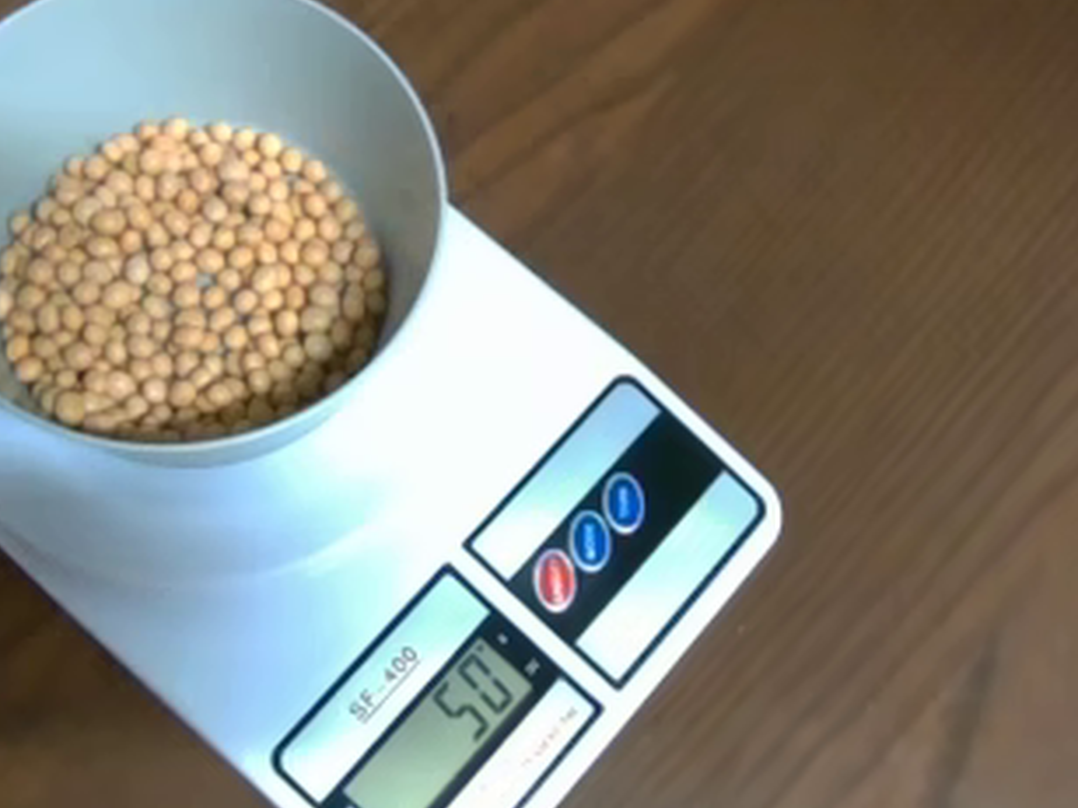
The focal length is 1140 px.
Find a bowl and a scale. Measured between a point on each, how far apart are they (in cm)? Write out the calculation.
Bowl: pixel (204, 47), depth ≈ 28.1 cm
Scale: pixel (407, 592), depth ≈ 29.1 cm
Difference in the image plane ≈ 14.5 cm
Depth difference = 29.1 − 28.1 = 1.0 cm
Total distance = √(difference in the image plane² + depth difference²) = √(14.5² + 1.0²) = 14.5 cm
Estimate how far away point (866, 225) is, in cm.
35.5
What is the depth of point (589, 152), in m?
0.35
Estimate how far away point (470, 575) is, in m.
0.29
